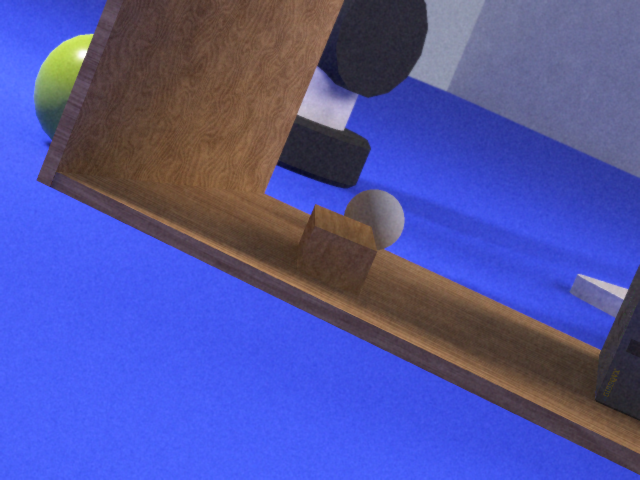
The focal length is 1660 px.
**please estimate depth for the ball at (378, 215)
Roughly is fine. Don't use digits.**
Seven hundred ninety-two millimetres

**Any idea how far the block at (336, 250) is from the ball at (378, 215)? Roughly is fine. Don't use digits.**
One hundred thirty-five millimetres

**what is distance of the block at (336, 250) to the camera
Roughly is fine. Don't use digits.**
Six hundred fifty-nine millimetres

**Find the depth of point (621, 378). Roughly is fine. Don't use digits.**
Six hundred forty-four millimetres

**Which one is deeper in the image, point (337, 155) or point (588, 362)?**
Point (337, 155)

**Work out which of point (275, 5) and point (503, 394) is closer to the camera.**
Point (503, 394)

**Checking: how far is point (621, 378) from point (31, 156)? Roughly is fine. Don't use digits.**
Two hundred sixty-six millimetres

